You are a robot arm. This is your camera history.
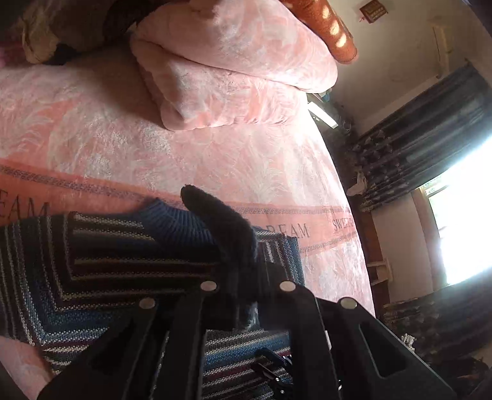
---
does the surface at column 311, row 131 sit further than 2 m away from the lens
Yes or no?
No.
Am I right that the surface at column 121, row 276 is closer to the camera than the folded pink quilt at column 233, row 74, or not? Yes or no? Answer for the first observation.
Yes.
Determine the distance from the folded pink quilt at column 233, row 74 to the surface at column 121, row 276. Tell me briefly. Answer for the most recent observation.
~0.43 m
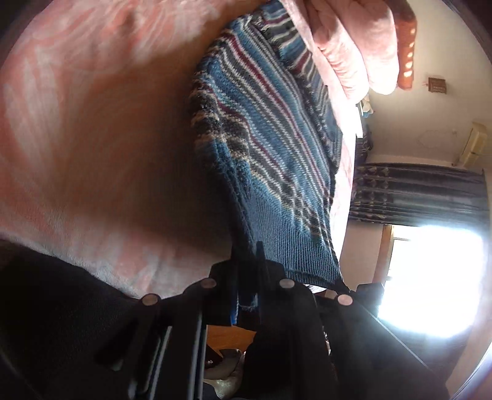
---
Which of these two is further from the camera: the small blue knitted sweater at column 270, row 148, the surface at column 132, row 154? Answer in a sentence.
The small blue knitted sweater at column 270, row 148 is the more distant one.
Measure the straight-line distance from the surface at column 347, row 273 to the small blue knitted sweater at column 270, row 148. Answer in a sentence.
They're about 2.49 m apart.
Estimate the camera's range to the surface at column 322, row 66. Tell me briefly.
0.51 m from the camera.
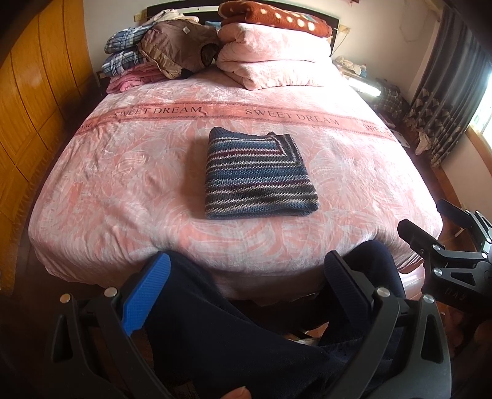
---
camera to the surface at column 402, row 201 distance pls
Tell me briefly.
0.51 m or so.
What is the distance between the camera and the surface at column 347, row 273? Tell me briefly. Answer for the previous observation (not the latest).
2.13 m.
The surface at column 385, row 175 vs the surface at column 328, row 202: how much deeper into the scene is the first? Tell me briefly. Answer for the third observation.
0.10 m more distance.
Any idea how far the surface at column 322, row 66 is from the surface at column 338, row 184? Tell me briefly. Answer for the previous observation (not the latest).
Around 0.45 m, point to point.
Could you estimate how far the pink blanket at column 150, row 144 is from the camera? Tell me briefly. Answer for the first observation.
Roughly 0.33 m.
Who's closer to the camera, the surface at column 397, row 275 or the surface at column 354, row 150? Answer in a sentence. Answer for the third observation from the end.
The surface at column 397, row 275 is closer to the camera.
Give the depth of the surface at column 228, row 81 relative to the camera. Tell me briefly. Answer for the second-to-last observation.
0.20 m.
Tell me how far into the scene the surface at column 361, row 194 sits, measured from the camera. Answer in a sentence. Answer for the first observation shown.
It's 2.10 m away.
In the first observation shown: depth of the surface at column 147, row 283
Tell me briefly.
Approximately 0.23 m.
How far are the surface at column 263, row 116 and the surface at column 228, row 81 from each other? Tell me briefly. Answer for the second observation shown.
0.07 m
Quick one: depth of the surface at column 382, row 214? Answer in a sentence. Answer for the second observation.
The camera is 2.09 m from the surface at column 382, row 214.
